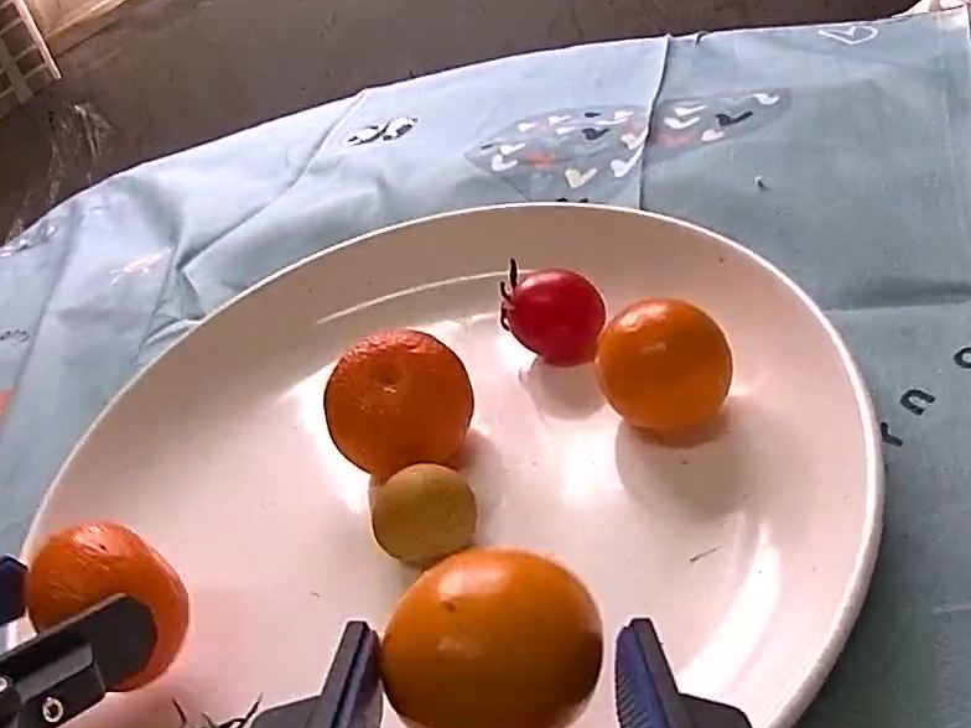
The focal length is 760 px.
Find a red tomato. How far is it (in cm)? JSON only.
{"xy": [552, 310], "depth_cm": 24.3}
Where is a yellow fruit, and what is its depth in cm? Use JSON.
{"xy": [422, 510], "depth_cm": 19.9}
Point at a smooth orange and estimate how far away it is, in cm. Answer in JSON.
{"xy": [491, 650], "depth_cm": 10.7}
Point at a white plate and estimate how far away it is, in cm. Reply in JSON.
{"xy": [746, 539], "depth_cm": 18.2}
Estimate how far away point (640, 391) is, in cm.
20.5
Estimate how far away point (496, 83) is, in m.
0.481
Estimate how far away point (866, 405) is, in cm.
16.9
